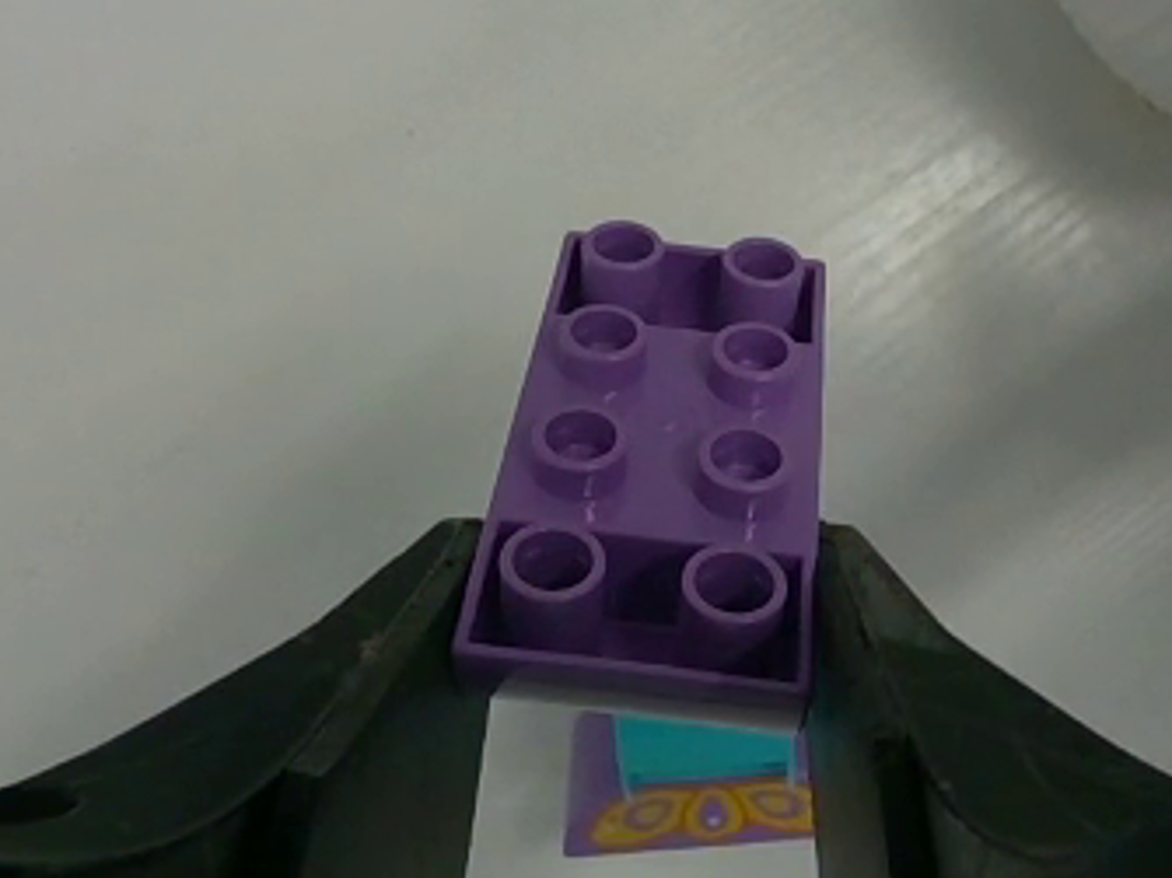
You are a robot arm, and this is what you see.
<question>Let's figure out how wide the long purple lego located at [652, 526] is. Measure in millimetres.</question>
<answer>31 millimetres.</answer>
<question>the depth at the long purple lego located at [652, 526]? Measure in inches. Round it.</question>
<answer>5 inches.</answer>
